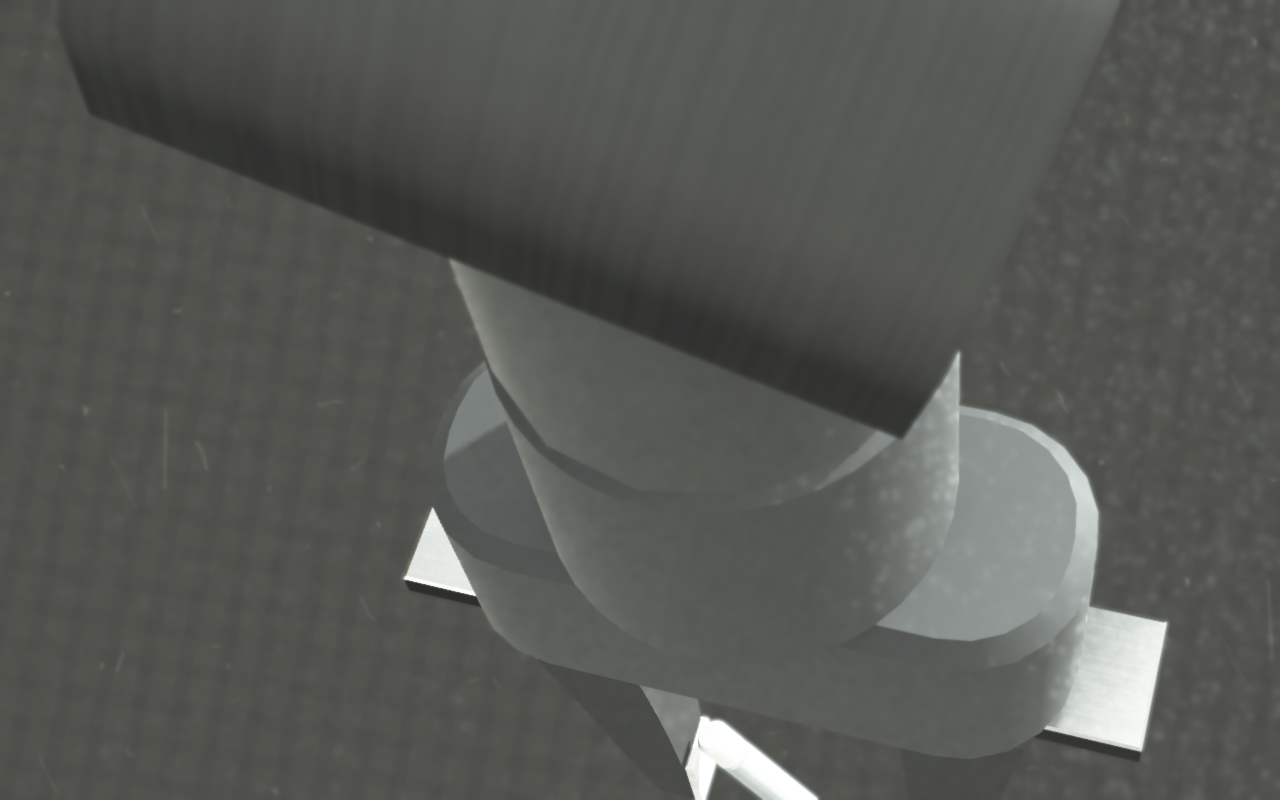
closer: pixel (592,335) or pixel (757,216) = pixel (757,216)
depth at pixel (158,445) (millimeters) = 1283
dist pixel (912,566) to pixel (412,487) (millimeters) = 1006
